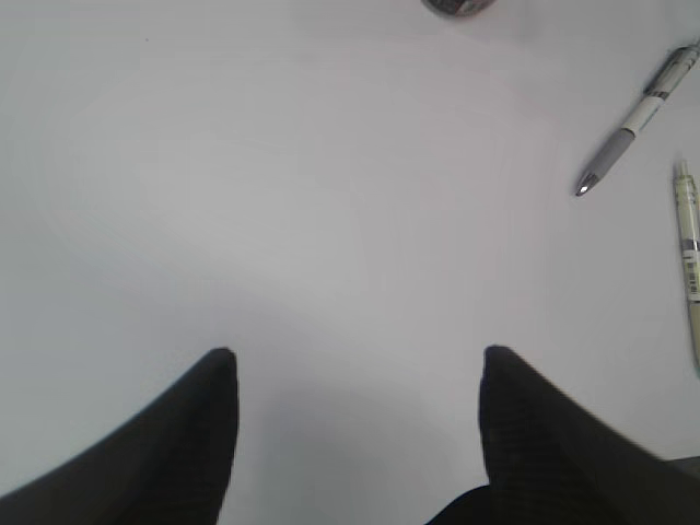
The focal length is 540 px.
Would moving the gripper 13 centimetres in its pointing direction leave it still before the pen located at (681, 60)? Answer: Yes
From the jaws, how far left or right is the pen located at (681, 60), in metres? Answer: 0.212 metres right
